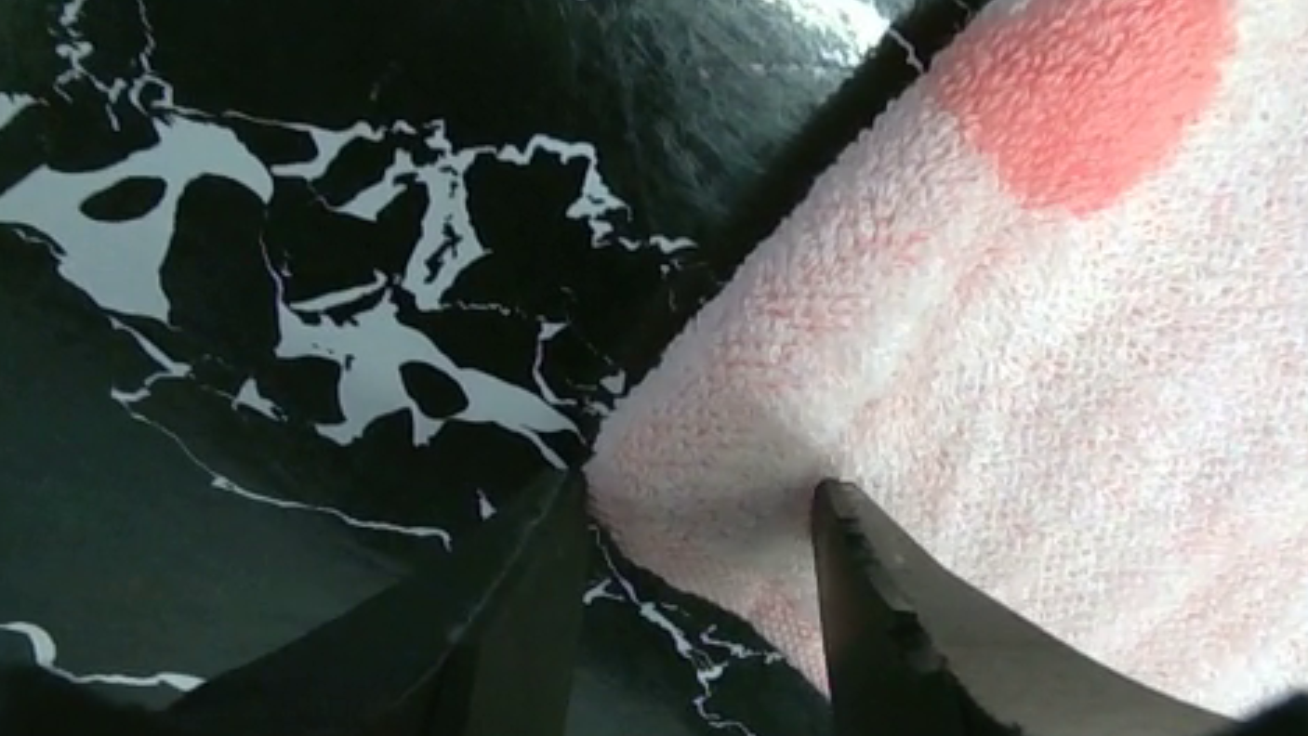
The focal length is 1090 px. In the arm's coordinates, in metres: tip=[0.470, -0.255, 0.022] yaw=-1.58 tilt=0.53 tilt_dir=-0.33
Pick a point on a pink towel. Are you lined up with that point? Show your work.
Pink towel: at (1195, 305)
Where the gripper would land: (697, 502)
Offset right in the image ≈ 0.066 m
Offset up in the image ≈ 0.028 m
Image right, in the arm's axes = (cos(yaw), sin(yaw)) = (cos(-1.58), sin(-1.58)) = (-0.009, -1.000)
Image up, in the arm's axes = (-sin(yaw), cos(yaw)) = (1.000, -0.009)
Move = offset right * image right + offset up * image up = 0.066 * (-0.009, -1.000) + 0.028 * (1.000, -0.009) = (0.027, -0.066) m
Goal = tip + move = (0.470, -0.255) + (0.027, -0.066) = (0.497, -0.321) m
Distance to move = sqrt(0.027^2 + (-0.066)^2) = 0.071 m
Lined up (within 0.02 m)? 0.071 >= 0.02, so no
